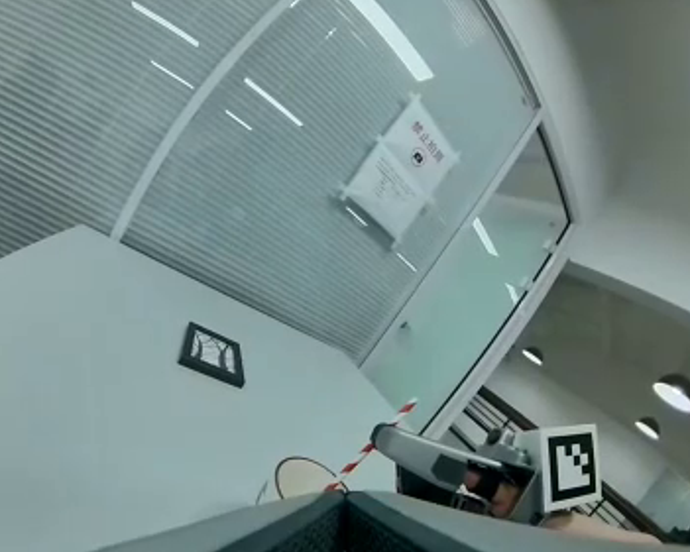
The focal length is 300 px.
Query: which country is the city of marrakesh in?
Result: marrakesh is in morocco.
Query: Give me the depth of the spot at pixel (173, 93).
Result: 0.74 m
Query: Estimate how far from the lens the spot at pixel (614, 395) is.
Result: 4.03 m
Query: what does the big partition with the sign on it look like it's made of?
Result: glass with a metal frame
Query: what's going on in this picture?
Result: it's a tilted view of an indoor space with a white surface, a small black-framed object, a striped stick by a round rim, a device with a black and white marker, and a glass partition with a sign taped to it.
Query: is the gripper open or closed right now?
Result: hard to tell from this view
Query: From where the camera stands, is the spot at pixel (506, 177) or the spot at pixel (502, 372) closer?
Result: the spot at pixel (506, 177)
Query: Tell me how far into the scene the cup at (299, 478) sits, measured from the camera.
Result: 0.21 m
